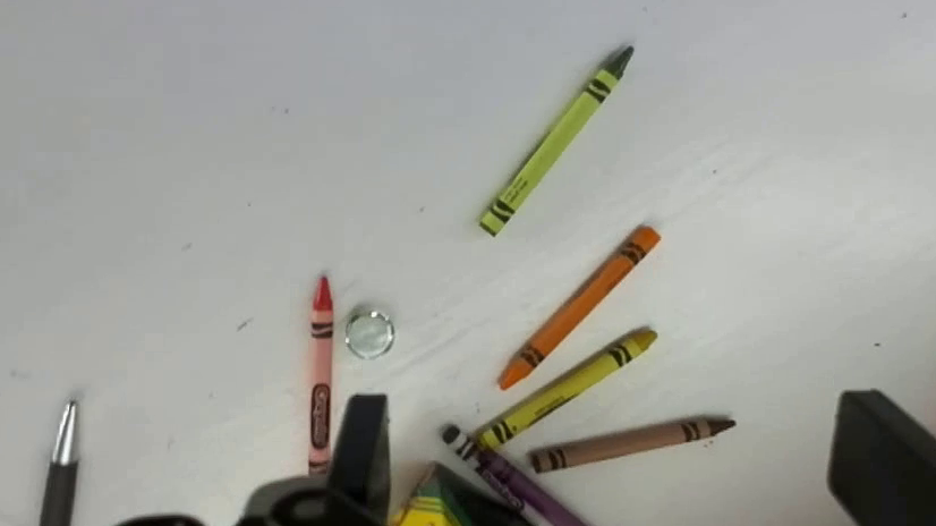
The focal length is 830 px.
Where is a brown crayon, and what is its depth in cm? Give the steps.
Location: (612, 446)
Edges: (530, 463), (733, 421)
Apparent size = √((733 - 530)² + (463 - 421)²) = 207 px
Real size ≈ 9.1 cm
Distance = focal length · real size / apparent size = 830 · 9.1 / 207 = 36.5 cm
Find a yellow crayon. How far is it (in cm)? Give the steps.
Location: (511, 423)
Edges: (480, 442), (654, 331)
Apparent size = √((654 - 480)² + (442 - 331)²) = 206 px
Real size ≈ 8.7 cm
Distance = focal length · real size / apparent size = 830 · 8.7 / 206 = 35.1 cm
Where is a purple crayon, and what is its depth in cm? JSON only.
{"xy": [495, 468], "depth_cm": 35.5}
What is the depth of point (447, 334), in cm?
34.6
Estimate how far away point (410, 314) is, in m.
0.342
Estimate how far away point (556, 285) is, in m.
0.345
